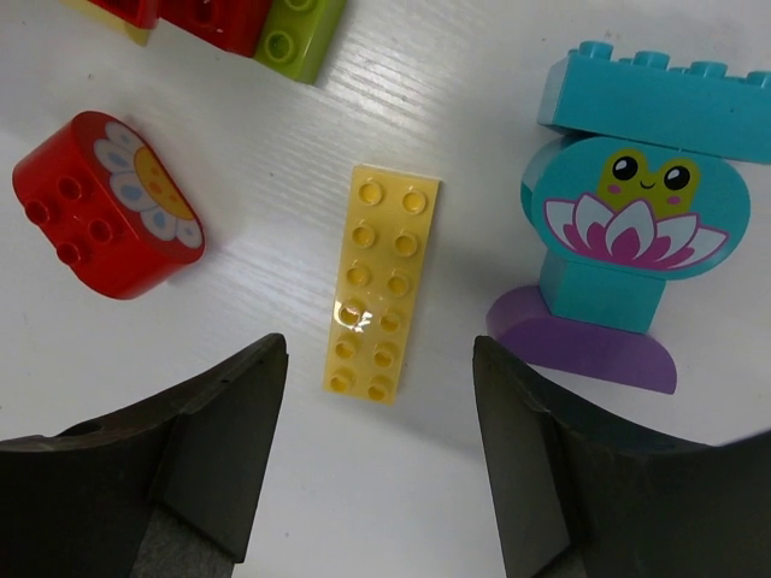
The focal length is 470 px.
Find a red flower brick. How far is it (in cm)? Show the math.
Position in the image: (109, 205)
Opposite edges: (55, 250), (164, 166)
Size in pixels = sqrt((164 - 55)**2 + (250 - 166)**2) = 138 px
True size ~ 5.0 cm
Depth = focal length * true size / size in pixels = 470 * 5.0 / 138 = 17.0 cm
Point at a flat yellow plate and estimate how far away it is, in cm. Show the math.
Position in the image: (380, 283)
Opposite edges: (354, 396), (397, 172)
Size in pixels = sqrt((397 - 354)**2 + (396 - 172)**2) = 228 px
True size ~ 9.4 cm
Depth = focal length * true size / size in pixels = 470 * 9.4 / 228 = 19.4 cm
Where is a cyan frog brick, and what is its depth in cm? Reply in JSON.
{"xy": [637, 199], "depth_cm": 14.0}
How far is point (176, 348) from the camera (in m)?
0.22
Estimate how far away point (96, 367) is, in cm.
22.6
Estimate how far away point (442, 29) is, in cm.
15.9
